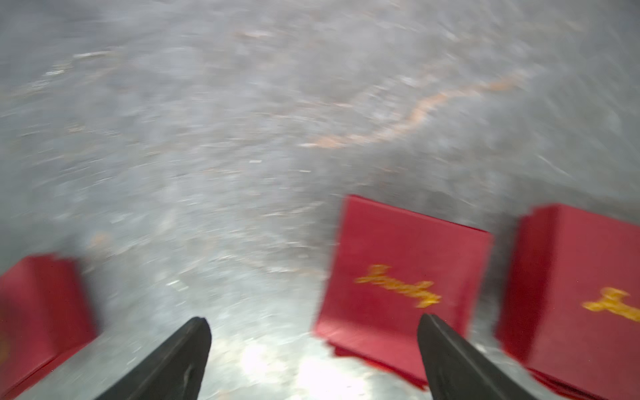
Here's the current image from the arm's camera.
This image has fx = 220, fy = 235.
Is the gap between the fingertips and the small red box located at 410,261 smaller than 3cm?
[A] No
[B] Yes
A
